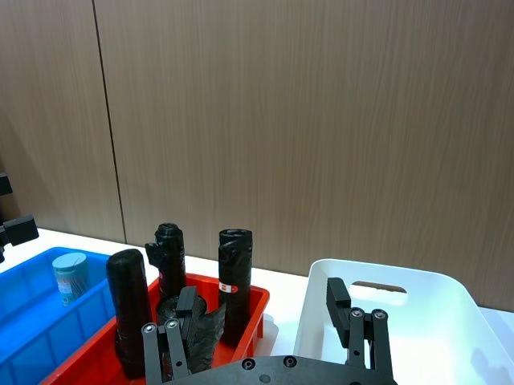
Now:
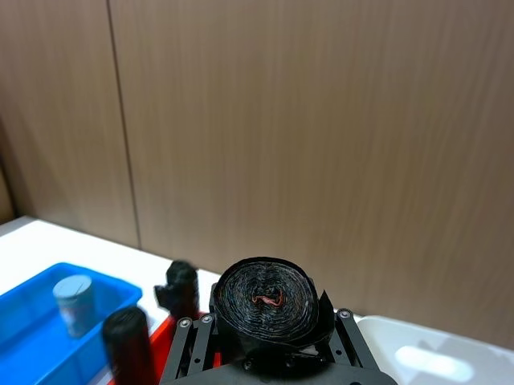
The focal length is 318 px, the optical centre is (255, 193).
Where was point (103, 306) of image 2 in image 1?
[96, 282]
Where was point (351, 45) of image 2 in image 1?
[297, 50]
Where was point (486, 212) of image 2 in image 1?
[411, 176]
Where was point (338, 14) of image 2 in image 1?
[285, 28]
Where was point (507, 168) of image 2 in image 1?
[421, 138]
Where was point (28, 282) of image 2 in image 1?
[27, 262]
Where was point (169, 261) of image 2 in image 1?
hidden
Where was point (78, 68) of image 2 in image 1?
[69, 80]
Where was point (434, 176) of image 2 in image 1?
[370, 150]
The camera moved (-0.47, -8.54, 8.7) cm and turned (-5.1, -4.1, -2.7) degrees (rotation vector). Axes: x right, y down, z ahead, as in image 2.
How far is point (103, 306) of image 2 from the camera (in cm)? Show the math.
In image 1: (96, 282)
Lens distortion: small
Without the rotation = (96, 282) rotated by (5.1, 4.1, 2.7) degrees = (123, 243)
Disparity in y = 243 - 306 = -63 px
Pixels from centre = 243 - 193 = 50 px
Depth = (focal length × move down - pixels from centre × move ahead) / disparity = (318 × (-8.54) - 50 × 8.7) / (-63) = (-2715.72 - 435) / (-63) = -3150.72 / (-63) = 50.0 cm
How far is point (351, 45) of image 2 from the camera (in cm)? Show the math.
In image 1: (297, 50)
Lens distortion: small
Without the rotation = (297, 50) rotated by (5.1, 4.1, 2.7) degrees = (331, 15)
Disparity in y = 15 - 45 = -30 px
Pixels from centre = 15 - 193 = -178 px
Depth = (focal length × move down - pixels from centre × move ahead) / disparity = (318 × (-8.54) - (-178) × 8.7) / (-30) = (-2715.72 - (-1548.6)) / (-30) = -1167.12 / (-30) = 38.9 cm
